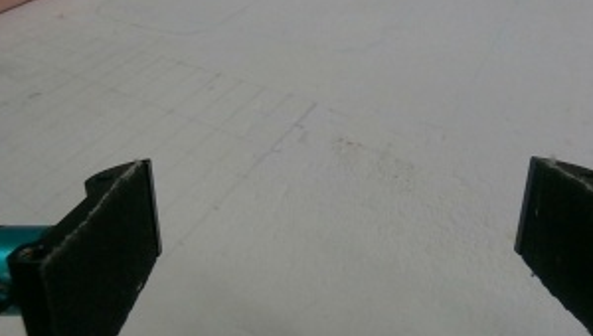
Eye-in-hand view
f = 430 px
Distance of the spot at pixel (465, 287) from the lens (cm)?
Around 16.5 cm.

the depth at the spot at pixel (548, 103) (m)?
About 0.242 m.

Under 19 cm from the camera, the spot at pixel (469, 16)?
no

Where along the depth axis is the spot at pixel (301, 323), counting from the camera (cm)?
The depth is 16.0 cm.

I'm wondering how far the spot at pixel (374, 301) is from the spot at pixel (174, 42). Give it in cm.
Around 26.2 cm.

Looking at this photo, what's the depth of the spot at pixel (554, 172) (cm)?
Somewhere near 8.4 cm.

